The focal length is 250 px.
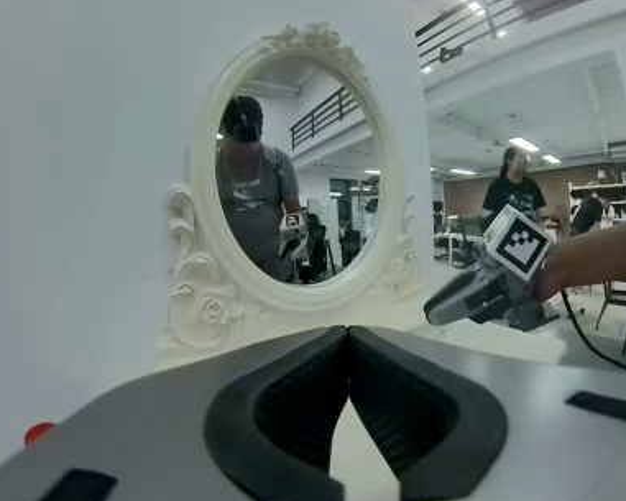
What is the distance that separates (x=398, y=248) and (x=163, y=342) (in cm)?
60.3

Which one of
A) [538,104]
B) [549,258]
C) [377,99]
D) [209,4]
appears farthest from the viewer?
[538,104]

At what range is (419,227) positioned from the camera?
0.733 m

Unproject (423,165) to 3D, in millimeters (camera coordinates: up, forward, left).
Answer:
(279, 736, -364)

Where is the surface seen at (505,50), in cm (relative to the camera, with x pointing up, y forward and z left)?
(182.9, 141.5, -176.9)

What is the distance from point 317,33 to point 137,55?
1.337 feet

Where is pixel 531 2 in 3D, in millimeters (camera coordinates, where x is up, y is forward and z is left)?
(2453, 1130, -2170)

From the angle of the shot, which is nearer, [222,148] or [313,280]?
[222,148]

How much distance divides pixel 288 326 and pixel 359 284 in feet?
0.661

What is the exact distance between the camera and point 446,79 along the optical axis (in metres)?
2.106

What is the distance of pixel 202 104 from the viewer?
1.378ft

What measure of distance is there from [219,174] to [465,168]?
4364mm

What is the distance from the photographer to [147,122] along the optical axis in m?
0.390

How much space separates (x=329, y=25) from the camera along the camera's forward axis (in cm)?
46.9

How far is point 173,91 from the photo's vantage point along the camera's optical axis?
395 millimetres

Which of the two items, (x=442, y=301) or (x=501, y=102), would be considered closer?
(x=442, y=301)

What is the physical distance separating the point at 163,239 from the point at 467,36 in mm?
3630

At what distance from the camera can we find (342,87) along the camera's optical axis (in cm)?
57.5

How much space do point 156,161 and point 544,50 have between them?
9.375 feet

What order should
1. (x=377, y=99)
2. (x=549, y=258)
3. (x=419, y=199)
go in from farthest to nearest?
(x=419, y=199) → (x=377, y=99) → (x=549, y=258)

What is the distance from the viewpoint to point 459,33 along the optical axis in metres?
1.959

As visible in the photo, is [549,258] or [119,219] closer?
[549,258]

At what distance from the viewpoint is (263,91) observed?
19.05 inches
